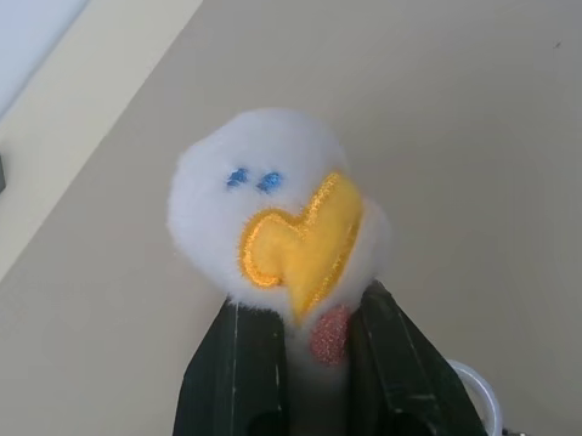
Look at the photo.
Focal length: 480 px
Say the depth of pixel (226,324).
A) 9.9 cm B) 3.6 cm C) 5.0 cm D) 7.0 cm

D)

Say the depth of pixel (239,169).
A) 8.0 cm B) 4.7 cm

A)

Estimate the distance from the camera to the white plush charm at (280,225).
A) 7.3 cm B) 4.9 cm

A)

